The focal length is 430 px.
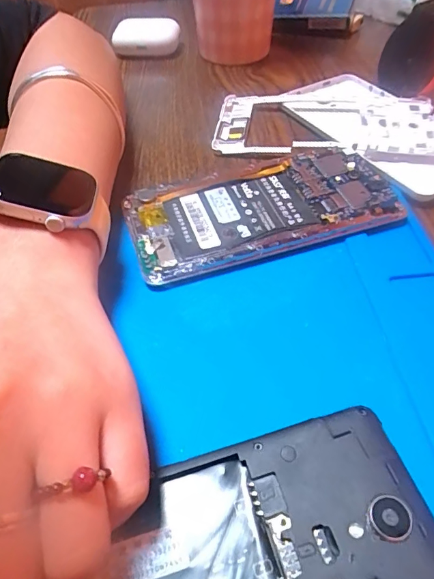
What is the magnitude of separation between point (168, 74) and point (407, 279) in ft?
0.908

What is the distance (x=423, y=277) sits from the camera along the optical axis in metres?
0.202

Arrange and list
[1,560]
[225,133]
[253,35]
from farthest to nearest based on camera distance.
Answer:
[253,35], [225,133], [1,560]

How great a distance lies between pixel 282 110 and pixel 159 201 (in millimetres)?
136

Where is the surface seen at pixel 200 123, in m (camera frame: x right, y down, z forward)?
(-0.012, -0.119, 0.307)

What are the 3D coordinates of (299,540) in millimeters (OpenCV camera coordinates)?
(25, 75, 128)

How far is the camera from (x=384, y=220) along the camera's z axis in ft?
0.733

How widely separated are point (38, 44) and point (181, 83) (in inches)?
5.07

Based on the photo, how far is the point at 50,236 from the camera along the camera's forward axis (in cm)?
16.7

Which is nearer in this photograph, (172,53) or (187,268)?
(187,268)

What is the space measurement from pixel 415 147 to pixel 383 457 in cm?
19.7

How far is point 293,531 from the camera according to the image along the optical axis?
13.0cm

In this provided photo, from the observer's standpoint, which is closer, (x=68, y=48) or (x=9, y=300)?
(x=9, y=300)

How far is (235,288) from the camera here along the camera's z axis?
0.205 metres

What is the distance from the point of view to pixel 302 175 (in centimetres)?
24.3

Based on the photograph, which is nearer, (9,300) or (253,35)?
(9,300)

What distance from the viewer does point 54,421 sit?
0.112 metres

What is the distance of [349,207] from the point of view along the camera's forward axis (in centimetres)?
22.4

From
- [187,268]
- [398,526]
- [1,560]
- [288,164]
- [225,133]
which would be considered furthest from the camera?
[225,133]

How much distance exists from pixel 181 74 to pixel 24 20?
13.8 centimetres

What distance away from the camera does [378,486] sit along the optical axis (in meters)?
0.135

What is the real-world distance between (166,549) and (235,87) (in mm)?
325

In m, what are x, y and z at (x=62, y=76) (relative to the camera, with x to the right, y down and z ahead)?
(-0.085, -0.117, 0.235)
